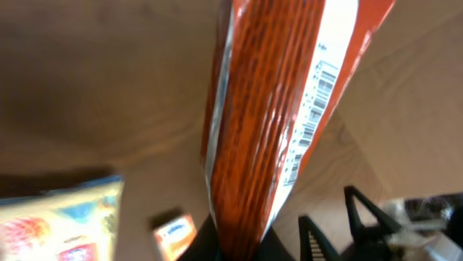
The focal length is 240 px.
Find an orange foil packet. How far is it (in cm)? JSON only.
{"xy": [291, 46], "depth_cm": 5.7}
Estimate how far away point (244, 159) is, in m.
0.062
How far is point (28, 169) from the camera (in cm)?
28.0
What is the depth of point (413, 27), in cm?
57.7
